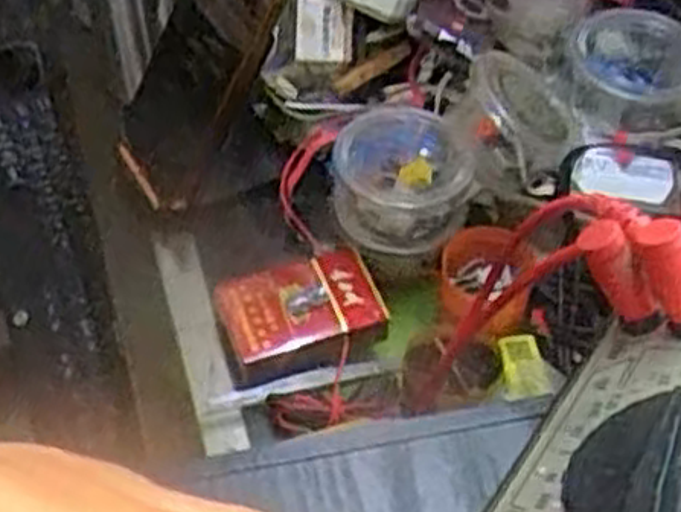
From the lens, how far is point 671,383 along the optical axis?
0.773ft

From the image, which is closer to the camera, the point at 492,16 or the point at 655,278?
the point at 655,278

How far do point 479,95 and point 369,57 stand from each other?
0.086 metres

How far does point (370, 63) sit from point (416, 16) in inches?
1.86

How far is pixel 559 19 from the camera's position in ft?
1.978

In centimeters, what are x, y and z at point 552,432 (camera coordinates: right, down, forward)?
(4.8, 4.0, 24.0)

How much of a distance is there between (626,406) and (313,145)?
1.443ft

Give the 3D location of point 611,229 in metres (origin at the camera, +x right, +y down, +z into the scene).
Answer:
(0.063, -0.006, 0.247)

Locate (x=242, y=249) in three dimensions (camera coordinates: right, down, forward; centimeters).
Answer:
(-6.0, -0.4, 65.5)

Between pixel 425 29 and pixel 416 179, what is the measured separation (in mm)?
93

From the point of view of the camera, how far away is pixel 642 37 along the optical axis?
0.621 metres

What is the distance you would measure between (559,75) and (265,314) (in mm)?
227

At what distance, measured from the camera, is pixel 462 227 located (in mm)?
604

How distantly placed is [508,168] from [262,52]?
0.171 m

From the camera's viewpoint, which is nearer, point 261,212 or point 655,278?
point 655,278

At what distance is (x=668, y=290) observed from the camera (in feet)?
0.807

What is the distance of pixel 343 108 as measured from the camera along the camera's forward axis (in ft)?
2.121

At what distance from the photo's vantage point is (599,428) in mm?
234

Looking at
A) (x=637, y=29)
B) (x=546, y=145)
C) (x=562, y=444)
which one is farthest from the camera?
(x=637, y=29)

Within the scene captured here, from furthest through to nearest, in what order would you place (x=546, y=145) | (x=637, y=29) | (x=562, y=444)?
(x=637, y=29), (x=546, y=145), (x=562, y=444)

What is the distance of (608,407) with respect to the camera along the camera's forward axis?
0.787 feet

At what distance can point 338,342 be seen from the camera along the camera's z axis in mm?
591
